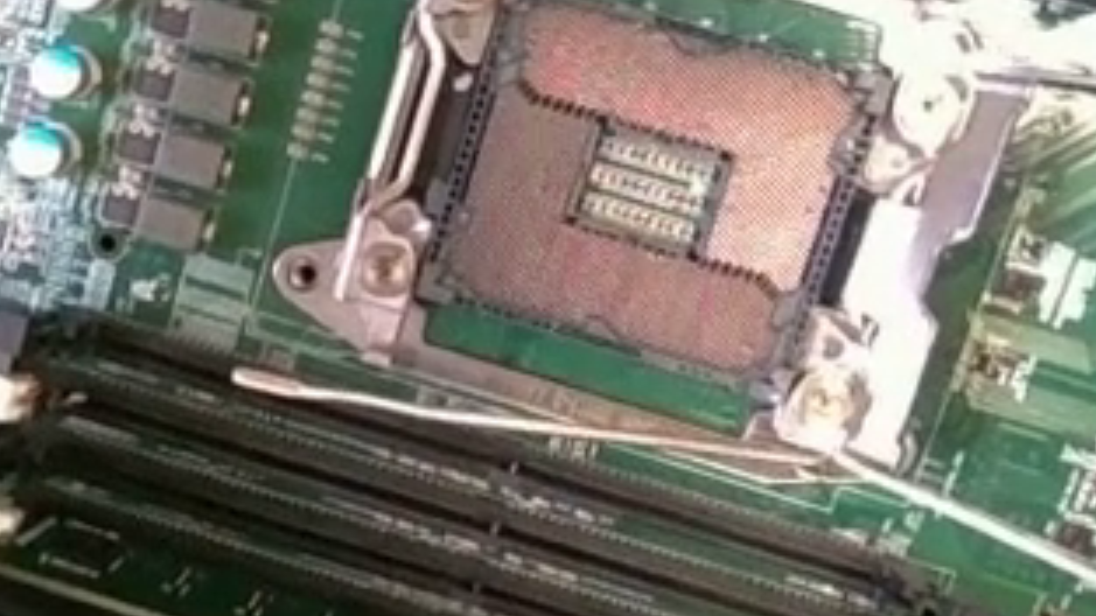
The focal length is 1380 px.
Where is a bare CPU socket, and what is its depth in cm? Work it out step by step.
Pixel: (653, 169)
Endpoints: (466, 138), (839, 235)
Apparent span = sqrt((839 - 466)^2 + (235 - 138)^2) = 385 px
Actual span ≈ 5.8 cm
Depth = focal length * actual span / apparent span = 1380 * 5.8 / 385 = 20.8 cm
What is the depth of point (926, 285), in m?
0.200
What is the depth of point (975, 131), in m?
0.194
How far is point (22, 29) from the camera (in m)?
0.220
